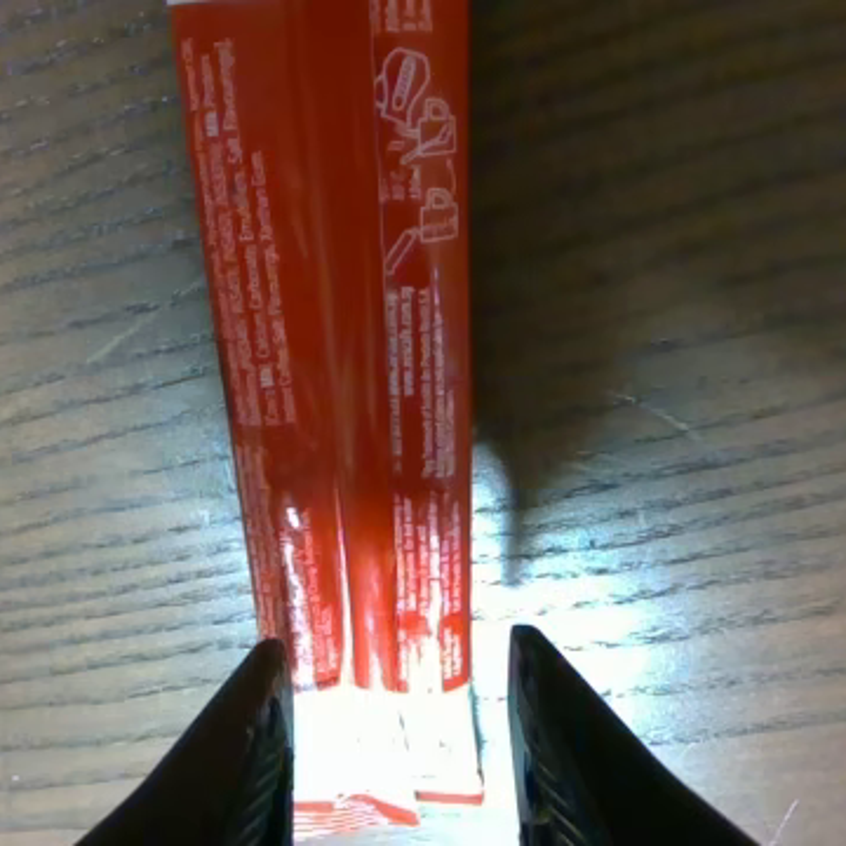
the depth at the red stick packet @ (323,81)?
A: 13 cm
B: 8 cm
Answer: B
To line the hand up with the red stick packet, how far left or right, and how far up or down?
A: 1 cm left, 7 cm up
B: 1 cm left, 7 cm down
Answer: A
